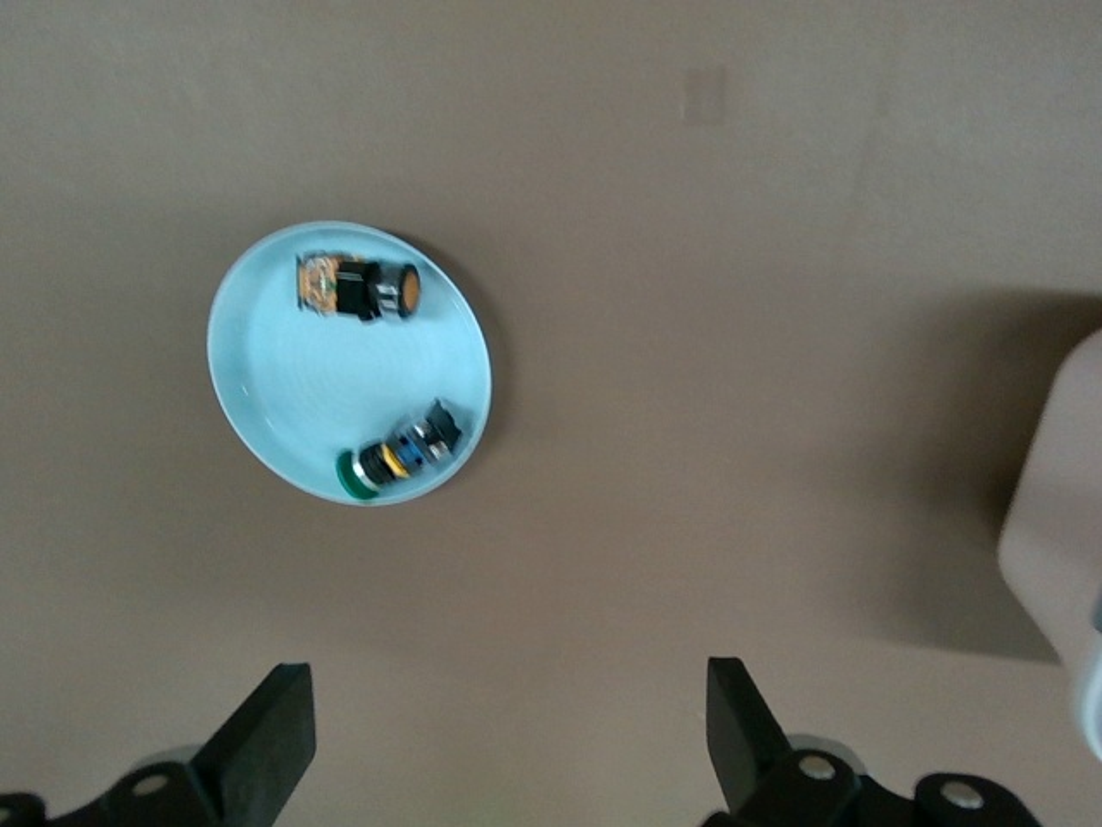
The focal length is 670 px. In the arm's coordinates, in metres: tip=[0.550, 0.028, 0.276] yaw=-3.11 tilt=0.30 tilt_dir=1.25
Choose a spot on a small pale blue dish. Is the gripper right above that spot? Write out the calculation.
Small pale blue dish: pixel (312, 386)
Spot straight below the gripper: (585, 359)
Error right in the image ≈ -0.183 m
Error up in the image ≈ -0.019 m
Image right, in the arm's axes = (cos(yaw), sin(yaw)) = (cos(-3.11), sin(-3.11)) = (-1.000, -0.032)
Image up, in the arm's axes = (-sin(yaw), cos(yaw)) = (0.032, -1.000)
Move = error right × image right + error up × image up = -0.183 × (-1.000, -0.032) + (-0.019) × (0.032, -1.000) = (0.182, 0.025) m
New position = tip + move = (0.550, 0.028) + (0.182, 0.025) = (0.732, 0.053) m
Length of the move = √(0.182² + 0.025²) = 0.184 m
Lined up (within 0.02 m)? 0.184 ≥ 0.02, so no
